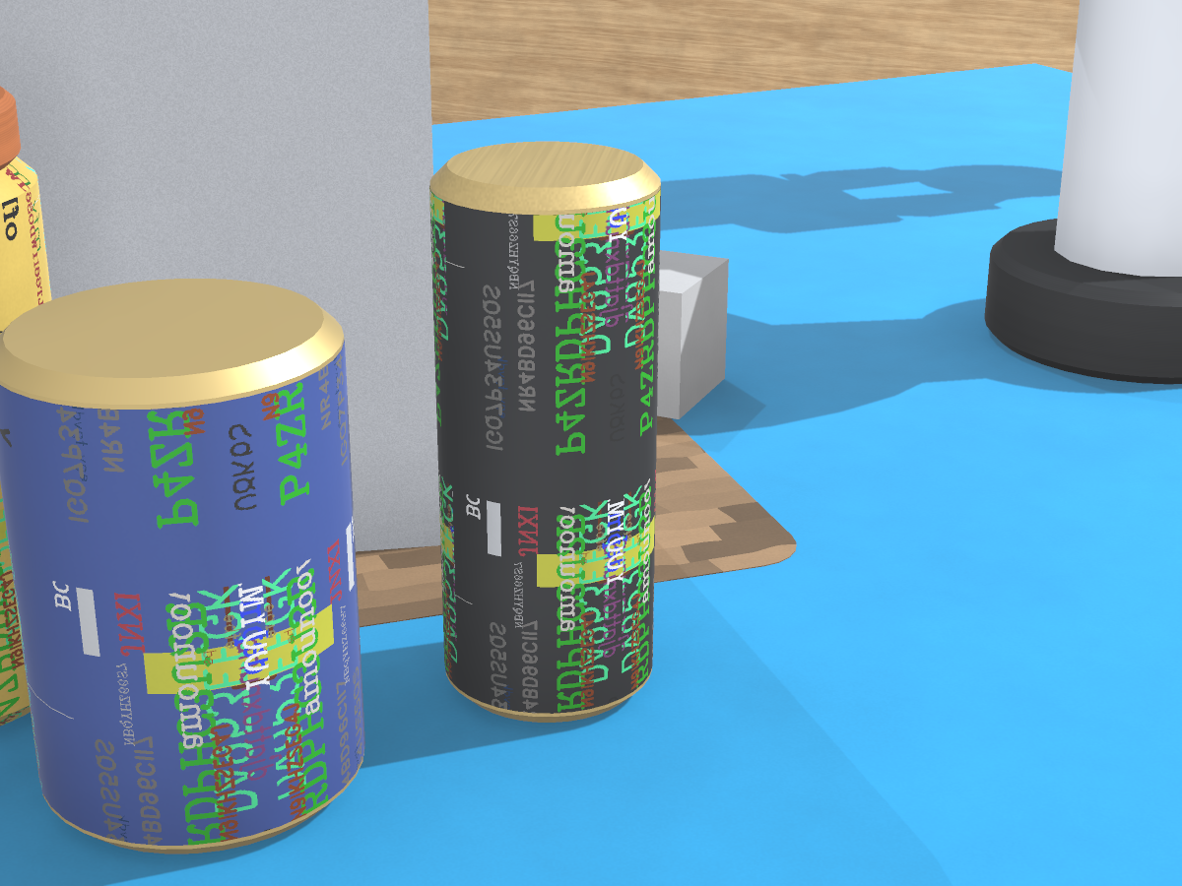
- How much distance separates the camera from the can at (547, 423) (mm)?
- 412 millimetres
- How far does pixel (966, 116) lie from the point of view of this shot (mm)?
- 1098 millimetres
- From where the camera stands, is pixel (501, 791) or pixel (669, 289) closer?
- pixel (501, 791)
